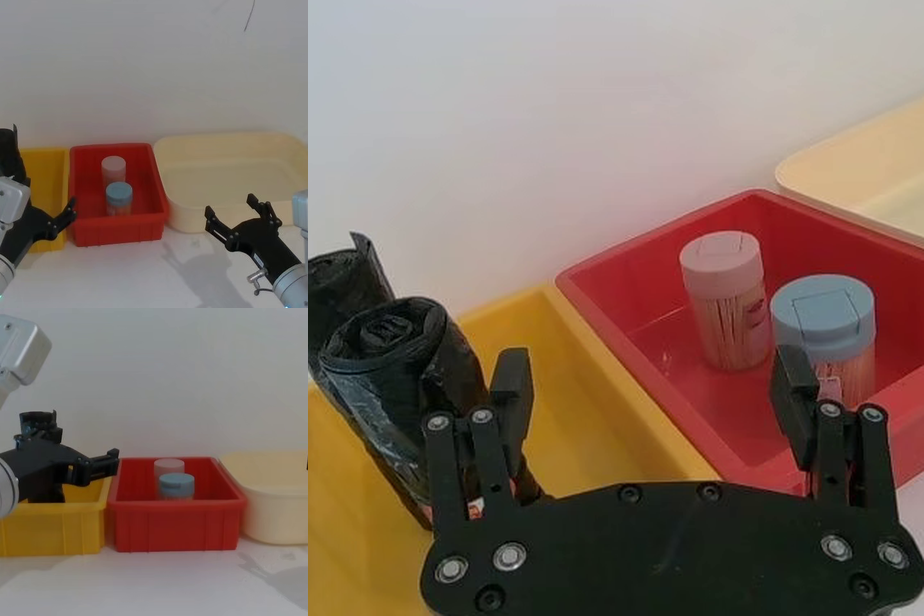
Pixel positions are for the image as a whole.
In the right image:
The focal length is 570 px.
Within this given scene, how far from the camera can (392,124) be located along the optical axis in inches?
14.38

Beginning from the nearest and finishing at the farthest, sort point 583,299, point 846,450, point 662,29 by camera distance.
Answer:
point 846,450 → point 583,299 → point 662,29

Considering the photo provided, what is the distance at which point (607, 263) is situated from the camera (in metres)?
0.40

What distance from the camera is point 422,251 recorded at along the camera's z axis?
0.41m

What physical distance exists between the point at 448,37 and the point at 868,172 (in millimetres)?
346

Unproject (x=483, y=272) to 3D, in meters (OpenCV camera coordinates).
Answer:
(-0.098, -0.027, 0.428)

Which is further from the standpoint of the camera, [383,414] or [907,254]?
[907,254]

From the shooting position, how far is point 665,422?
0.25 m

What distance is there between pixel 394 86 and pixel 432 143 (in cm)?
3.9

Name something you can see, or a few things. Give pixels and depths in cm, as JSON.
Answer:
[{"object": "garbage bag", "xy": [391, 382], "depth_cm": 17.6}]

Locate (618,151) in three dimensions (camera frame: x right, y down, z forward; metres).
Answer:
(0.003, -0.119, 0.430)

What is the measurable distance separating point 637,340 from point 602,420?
3.41 inches

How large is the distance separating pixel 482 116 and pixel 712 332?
0.21 meters

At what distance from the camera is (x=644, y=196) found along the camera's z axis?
1.490 ft

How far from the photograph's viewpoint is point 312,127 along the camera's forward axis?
0.35 metres

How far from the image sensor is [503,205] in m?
0.41

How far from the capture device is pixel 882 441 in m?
0.14

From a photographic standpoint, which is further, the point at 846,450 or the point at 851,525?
the point at 846,450
